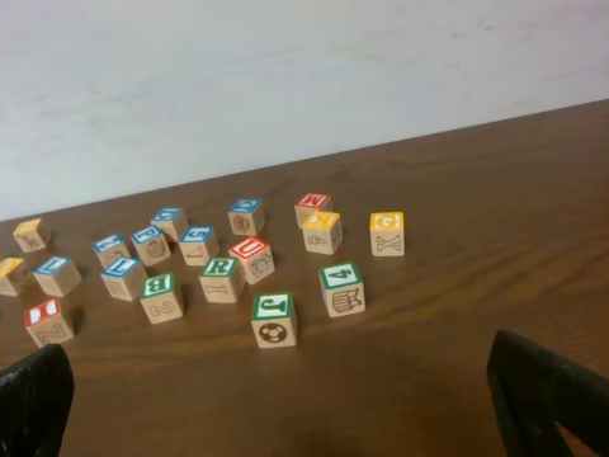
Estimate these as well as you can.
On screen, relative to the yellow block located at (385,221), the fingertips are lower.
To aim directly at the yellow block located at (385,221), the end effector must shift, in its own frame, down.
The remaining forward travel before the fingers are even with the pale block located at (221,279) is 0.238 m.
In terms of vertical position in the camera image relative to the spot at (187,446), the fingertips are further up.
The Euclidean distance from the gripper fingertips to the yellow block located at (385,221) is 0.312 m.
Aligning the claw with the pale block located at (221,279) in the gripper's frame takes 0.044 m left and 0.122 m down.
